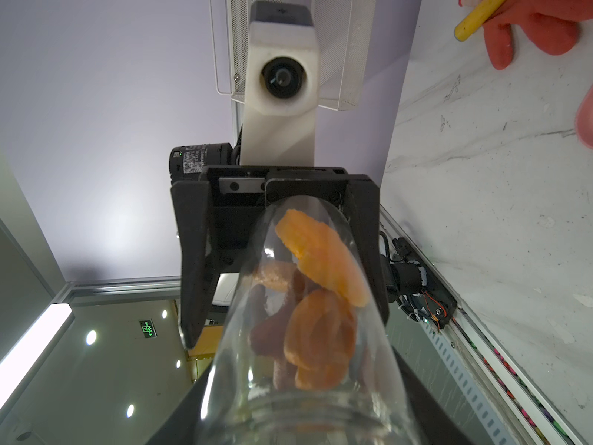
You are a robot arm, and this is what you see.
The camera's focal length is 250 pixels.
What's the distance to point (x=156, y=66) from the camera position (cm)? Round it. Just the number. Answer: 54
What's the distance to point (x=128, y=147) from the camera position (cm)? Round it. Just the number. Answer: 62
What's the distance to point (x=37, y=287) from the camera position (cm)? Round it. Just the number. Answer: 104
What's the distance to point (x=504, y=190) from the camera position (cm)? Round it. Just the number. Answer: 35
